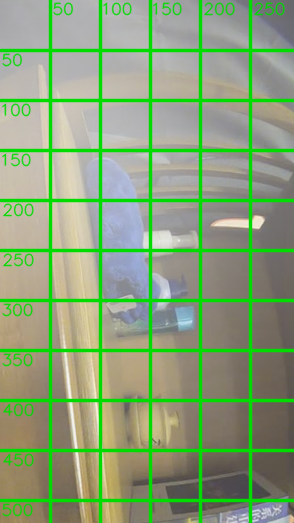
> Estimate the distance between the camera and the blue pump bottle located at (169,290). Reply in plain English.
Close to 54.6 centimeters.
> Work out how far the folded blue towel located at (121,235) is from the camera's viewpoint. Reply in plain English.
I'd say 34.0 centimeters.
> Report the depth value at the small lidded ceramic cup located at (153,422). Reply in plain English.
Around 42.2 centimeters.
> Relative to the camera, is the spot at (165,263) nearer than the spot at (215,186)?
nope
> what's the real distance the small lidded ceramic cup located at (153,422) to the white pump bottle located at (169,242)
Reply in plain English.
My estimate is 31.7 centimeters.
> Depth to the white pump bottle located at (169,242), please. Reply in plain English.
The camera is 57.7 centimeters from the white pump bottle located at (169,242).
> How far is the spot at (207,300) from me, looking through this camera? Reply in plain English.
Approximately 61.3 centimeters.
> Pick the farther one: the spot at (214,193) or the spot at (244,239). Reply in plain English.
The spot at (244,239) is further away.
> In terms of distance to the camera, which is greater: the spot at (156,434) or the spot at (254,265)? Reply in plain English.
The spot at (254,265) is further away.
